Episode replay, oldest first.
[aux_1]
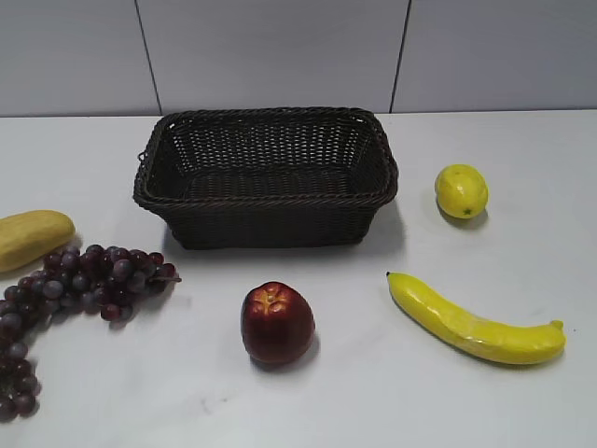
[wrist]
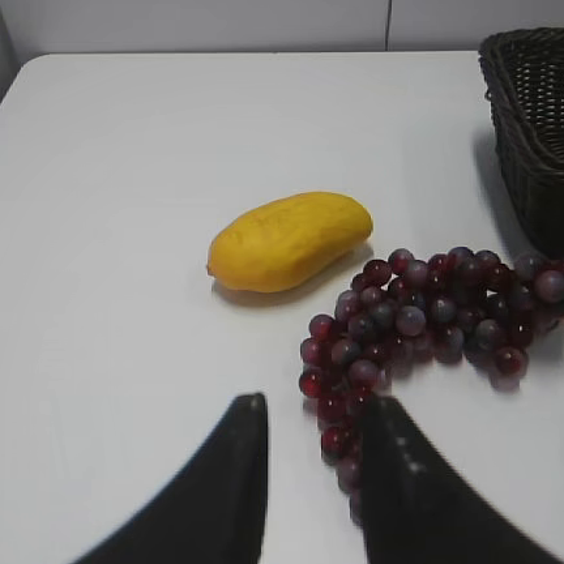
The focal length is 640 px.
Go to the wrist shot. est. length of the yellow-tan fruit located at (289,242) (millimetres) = 121
